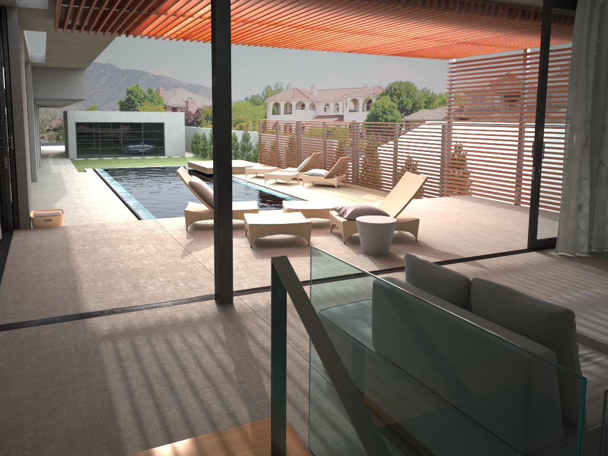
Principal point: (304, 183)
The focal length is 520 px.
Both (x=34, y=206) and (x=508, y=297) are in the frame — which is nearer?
(x=508, y=297)

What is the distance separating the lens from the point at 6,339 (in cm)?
364

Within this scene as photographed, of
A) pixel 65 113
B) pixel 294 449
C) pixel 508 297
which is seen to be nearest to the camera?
pixel 508 297

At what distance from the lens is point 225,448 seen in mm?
2465

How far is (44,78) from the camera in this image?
15677 millimetres

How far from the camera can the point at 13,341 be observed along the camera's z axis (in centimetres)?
360

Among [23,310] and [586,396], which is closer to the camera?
[586,396]

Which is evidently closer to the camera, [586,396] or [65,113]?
[586,396]

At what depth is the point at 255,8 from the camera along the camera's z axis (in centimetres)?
597

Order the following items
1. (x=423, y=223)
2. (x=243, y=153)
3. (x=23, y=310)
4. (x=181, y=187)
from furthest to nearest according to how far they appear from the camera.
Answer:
1. (x=243, y=153)
2. (x=181, y=187)
3. (x=423, y=223)
4. (x=23, y=310)

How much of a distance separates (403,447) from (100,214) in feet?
30.2

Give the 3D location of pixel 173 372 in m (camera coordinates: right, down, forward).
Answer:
(-0.80, 1.15, 3.19)

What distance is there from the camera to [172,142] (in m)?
33.2

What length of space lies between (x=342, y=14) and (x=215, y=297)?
3.67m

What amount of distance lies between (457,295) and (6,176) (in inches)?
257

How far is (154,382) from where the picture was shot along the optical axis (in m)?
3.07

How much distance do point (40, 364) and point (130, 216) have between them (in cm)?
671

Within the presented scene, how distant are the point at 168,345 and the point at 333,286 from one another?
73.4 inches

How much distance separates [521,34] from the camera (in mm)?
7691

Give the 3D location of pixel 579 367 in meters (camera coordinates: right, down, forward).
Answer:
(1.02, 0.68, 1.94)

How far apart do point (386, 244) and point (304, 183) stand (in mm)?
8843

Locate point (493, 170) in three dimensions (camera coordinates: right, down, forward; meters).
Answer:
(3.63, -0.25, 10.07)

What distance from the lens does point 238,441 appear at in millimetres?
2520
